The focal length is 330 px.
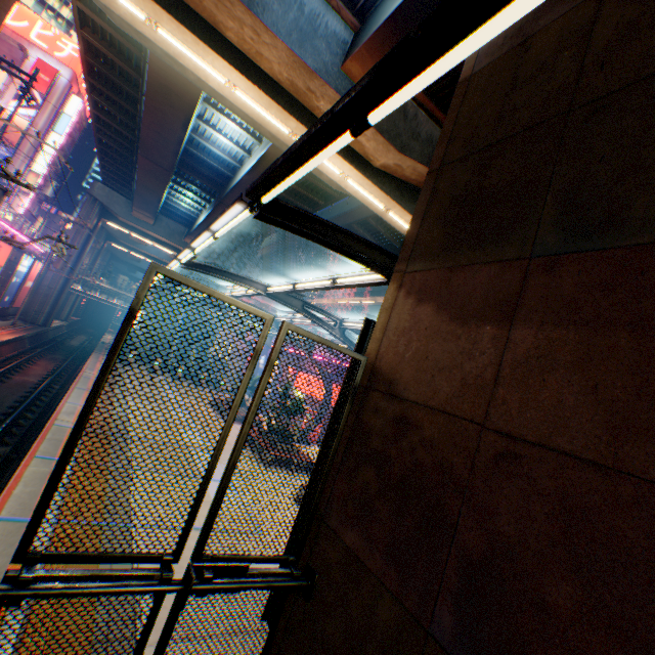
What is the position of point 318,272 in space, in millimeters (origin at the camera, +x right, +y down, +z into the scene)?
(-860, -5413, 32375)

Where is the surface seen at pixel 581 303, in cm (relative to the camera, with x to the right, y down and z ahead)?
(184, -17, 237)

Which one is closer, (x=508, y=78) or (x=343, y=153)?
(x=508, y=78)

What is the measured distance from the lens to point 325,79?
33.4ft

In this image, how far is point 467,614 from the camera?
2.21 m

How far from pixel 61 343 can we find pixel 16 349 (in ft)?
35.7

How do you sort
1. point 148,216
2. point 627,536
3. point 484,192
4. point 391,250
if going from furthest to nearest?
point 148,216
point 391,250
point 484,192
point 627,536

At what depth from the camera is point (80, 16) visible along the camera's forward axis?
14125 mm

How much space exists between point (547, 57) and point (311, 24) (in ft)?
30.5

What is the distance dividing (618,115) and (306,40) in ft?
33.8

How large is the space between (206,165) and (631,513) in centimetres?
2620

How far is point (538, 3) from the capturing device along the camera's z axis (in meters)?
1.53

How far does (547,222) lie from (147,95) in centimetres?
1873

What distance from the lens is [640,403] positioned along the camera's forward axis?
1.92m

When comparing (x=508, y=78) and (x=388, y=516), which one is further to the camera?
(x=508, y=78)

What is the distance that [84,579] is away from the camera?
2535mm

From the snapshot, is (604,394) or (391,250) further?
(391,250)

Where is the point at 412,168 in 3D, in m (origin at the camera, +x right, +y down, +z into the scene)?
(3.35, -6.25, 12.85)

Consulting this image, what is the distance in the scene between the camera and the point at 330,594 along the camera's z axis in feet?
10.4

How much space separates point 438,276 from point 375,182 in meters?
11.0

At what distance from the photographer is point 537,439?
2.27 meters

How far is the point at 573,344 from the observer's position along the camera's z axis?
2309 millimetres

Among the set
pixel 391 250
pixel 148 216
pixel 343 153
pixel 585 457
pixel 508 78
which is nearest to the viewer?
pixel 585 457
